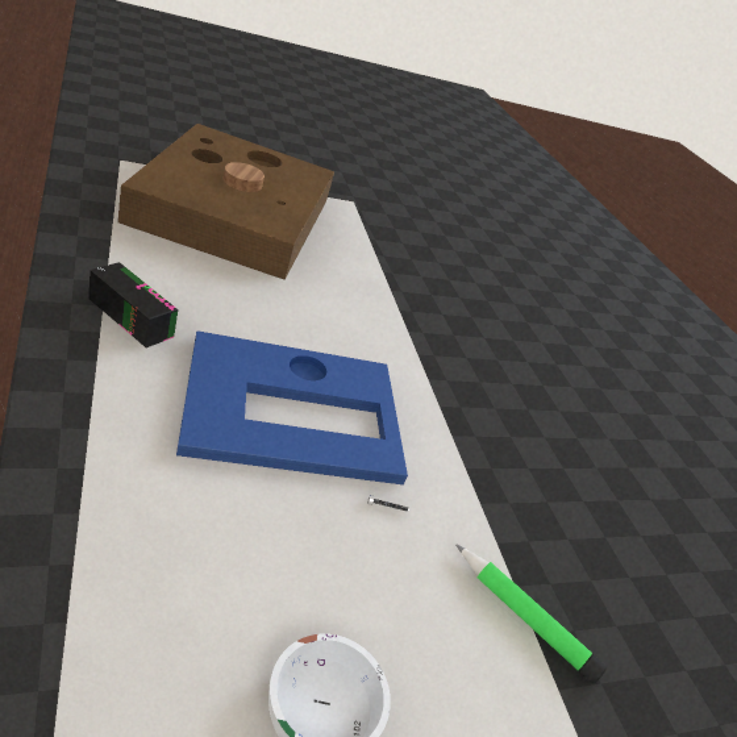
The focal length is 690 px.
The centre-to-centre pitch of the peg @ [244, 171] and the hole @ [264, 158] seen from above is 0.066 meters.
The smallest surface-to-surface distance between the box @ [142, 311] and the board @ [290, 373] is 0.014 meters.
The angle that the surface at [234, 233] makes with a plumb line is 0 degrees.
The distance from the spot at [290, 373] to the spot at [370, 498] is 0.111 meters.
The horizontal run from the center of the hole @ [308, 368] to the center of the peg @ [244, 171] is 0.225 meters.
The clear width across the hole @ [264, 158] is 0.035 meters.
